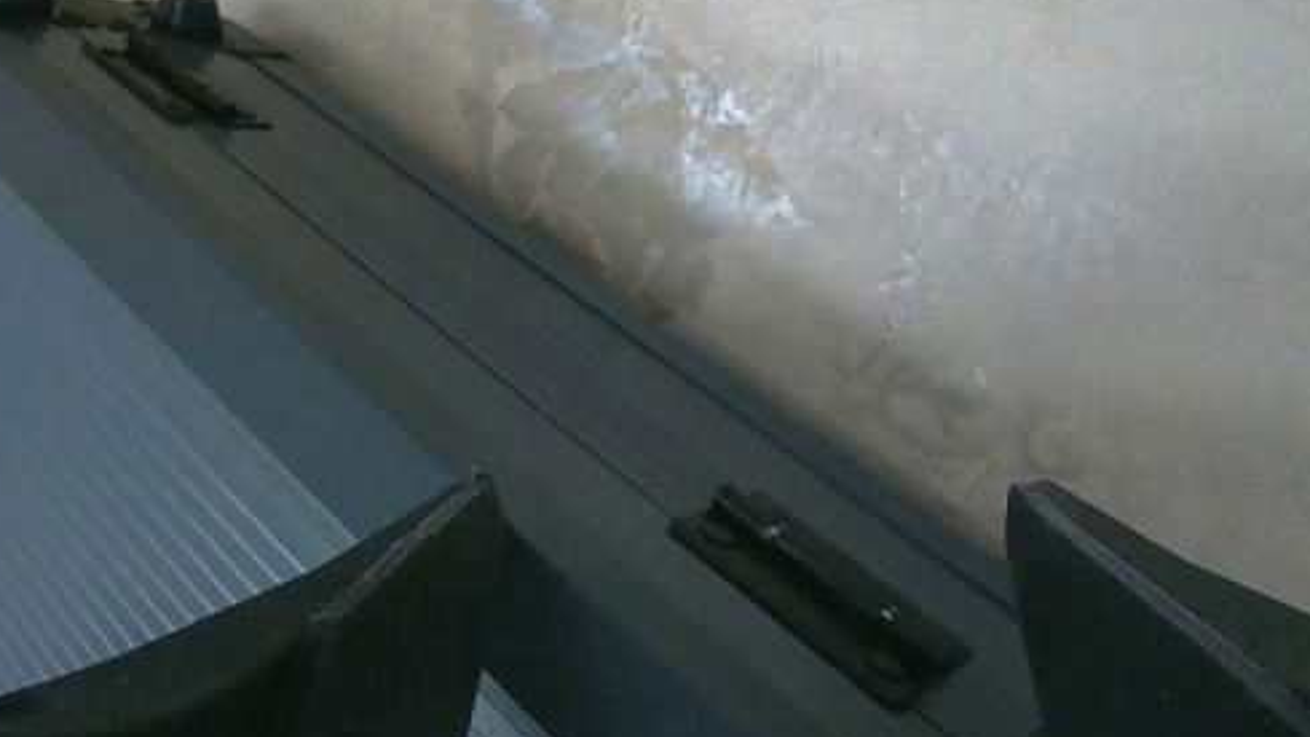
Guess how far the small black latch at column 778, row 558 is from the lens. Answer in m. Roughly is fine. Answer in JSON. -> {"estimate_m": 0.16}
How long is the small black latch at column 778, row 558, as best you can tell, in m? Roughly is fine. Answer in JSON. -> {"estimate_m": 0.04}
